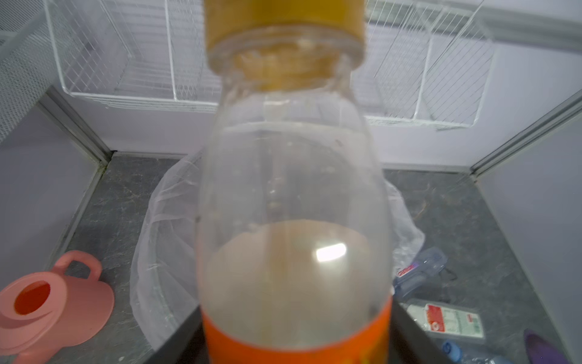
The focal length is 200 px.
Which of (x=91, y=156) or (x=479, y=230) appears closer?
(x=91, y=156)

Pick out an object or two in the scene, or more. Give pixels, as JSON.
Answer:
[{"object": "yellow cap", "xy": [284, 11]}]

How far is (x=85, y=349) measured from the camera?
358mm

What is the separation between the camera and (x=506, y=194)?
664 millimetres

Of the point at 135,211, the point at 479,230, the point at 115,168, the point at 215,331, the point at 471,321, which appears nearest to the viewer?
the point at 215,331

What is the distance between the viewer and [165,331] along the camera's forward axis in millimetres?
169

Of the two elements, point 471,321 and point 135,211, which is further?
point 135,211

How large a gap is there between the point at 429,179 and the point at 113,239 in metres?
0.87

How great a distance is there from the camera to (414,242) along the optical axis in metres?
0.22

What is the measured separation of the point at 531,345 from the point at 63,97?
3.724 feet

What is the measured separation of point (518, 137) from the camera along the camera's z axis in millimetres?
613

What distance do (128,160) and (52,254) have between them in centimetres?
24.0

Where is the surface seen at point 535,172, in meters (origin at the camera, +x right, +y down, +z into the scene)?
(0.700, -0.019, 0.592)

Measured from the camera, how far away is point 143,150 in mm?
566

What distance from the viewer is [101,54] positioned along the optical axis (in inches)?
14.16

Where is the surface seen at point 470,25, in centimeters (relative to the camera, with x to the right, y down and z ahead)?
(30.5, -24.9, 35.4)

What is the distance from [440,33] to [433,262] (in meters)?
0.44

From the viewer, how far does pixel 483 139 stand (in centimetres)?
62.9
